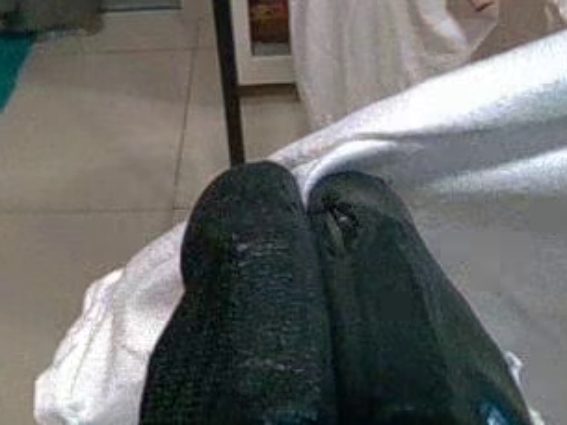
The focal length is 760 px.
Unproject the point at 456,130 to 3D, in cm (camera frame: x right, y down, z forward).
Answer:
(2.0, -1.0, 8.9)

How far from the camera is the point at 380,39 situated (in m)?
0.88

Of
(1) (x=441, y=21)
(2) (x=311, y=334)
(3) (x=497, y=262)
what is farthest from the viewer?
(1) (x=441, y=21)

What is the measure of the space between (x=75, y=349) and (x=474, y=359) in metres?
0.09

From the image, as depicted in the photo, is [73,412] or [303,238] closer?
[303,238]

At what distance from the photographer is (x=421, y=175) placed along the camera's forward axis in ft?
0.31

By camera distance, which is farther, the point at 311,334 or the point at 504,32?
the point at 504,32

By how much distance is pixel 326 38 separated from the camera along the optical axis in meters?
0.93

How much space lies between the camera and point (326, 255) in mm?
76

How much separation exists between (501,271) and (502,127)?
2.6 centimetres

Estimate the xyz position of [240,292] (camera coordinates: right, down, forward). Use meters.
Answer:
(-0.004, 0.007, 0.065)

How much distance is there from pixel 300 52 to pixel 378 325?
93.4 cm

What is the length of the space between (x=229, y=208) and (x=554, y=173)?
43 mm

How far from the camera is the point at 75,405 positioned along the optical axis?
0.13 meters

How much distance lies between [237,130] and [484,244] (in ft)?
2.88

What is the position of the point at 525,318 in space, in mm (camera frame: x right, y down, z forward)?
(35, 15, 113)

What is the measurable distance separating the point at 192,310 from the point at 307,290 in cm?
1.0

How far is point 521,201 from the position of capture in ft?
0.32

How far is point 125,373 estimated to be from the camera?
0.12 metres

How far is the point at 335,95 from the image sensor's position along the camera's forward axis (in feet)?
3.22

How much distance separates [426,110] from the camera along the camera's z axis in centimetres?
8.9

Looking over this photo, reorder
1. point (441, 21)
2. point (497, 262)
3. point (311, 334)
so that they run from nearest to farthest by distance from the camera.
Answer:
point (311, 334) → point (497, 262) → point (441, 21)
